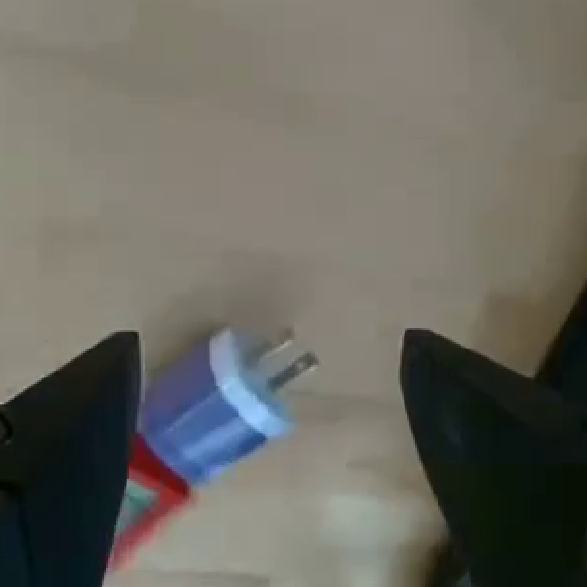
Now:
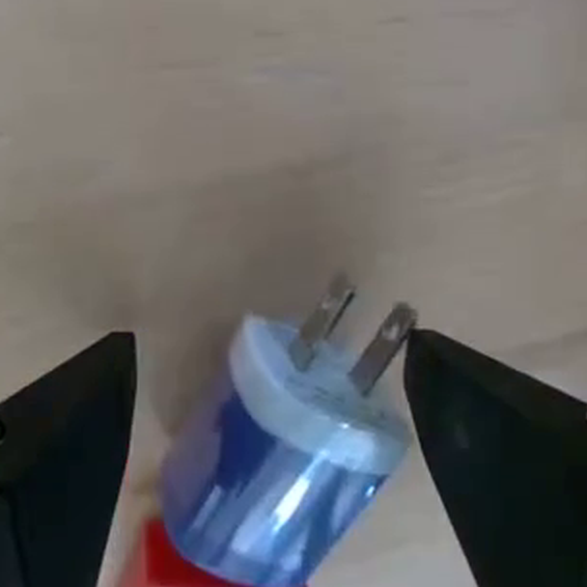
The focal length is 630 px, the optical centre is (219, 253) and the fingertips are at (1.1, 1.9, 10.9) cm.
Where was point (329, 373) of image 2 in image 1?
[260, 378]
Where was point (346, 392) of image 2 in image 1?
[264, 388]
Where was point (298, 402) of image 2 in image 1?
[241, 384]
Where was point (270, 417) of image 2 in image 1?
[224, 387]
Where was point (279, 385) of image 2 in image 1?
[235, 371]
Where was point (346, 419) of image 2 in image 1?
[260, 401]
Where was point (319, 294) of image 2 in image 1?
[270, 334]
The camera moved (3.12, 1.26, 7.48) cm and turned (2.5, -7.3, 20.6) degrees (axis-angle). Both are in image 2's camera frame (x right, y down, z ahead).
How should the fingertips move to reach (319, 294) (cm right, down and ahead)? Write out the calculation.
Same point in image 1: (270, 334)
Lens distortion: small
Without the rotation = (270, 334) rotated by (-2.5, 7.3, -20.6) degrees = (382, 325)
Disparity in x = 382 - 319 = 63 px
Pixels from centre = 382 - 219 = 163 px
Depth = (focal length × move right - pixels from centre × move ahead) / disparity = (630 × 3.12 - 163 × 7.48) / 63 = (1965.6 - 1219.24) / 63 = 746.36 / 63 = 11.8 cm
Right of the camera = (x - centre x) × depth / focal length = (319 - 219) × 11.8 / 630 = 1.9 cm
Down from the camera = (y - centre y) × depth / focal length = (294 - 253) × 11.8 / 630 = 0.8 cm
From the fingertips = (right, down, depth) - fingertips = (1.9, 0.8, 11.8) - (1.1, 1.9, 10.9) = (0.8, -1.1, 0.9) cm
If I closed now, would that point be between the fingertips? maybe
